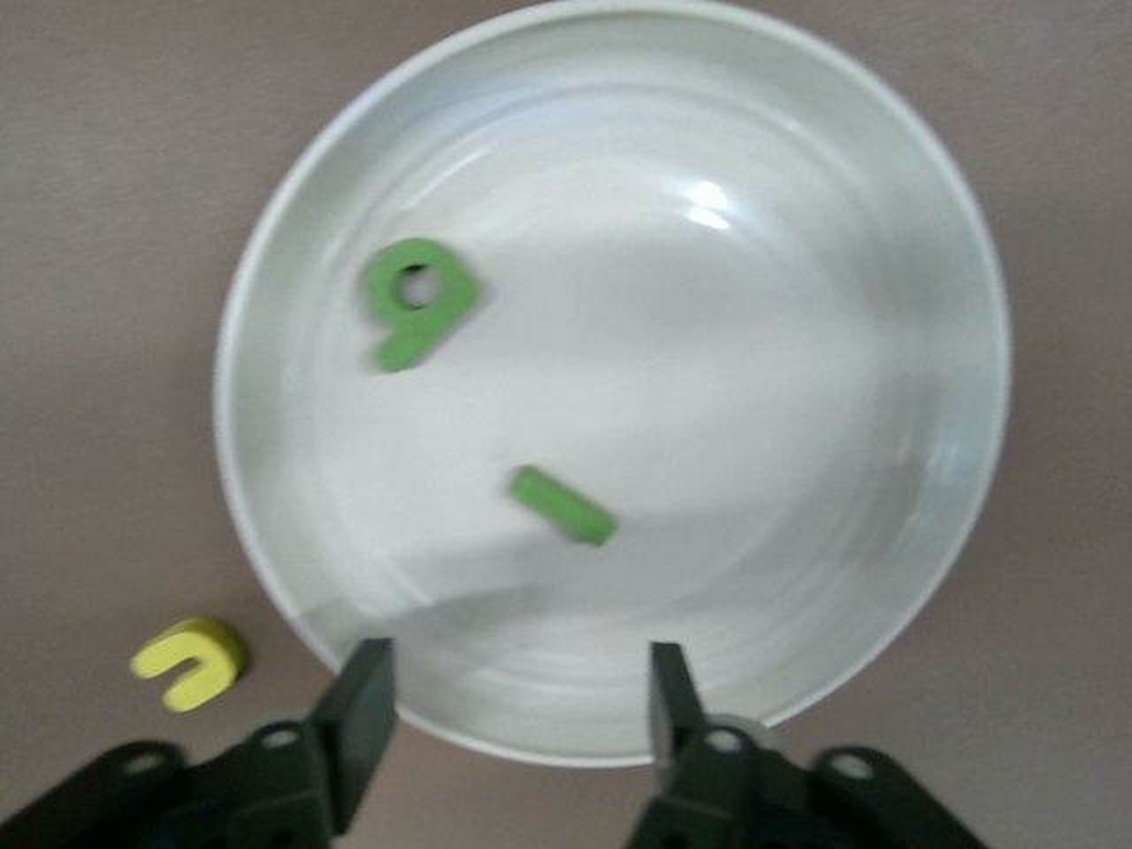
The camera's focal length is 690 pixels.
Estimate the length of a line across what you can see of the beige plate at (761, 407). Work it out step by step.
Physical span ≈ 19.5 cm
Edges: (225, 490), (998, 265)
Apparent span = √((998 - 225)² + (490 - 265)²) = 805 px
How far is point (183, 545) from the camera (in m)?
0.195
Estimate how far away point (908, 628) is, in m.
0.223
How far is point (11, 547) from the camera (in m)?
0.191
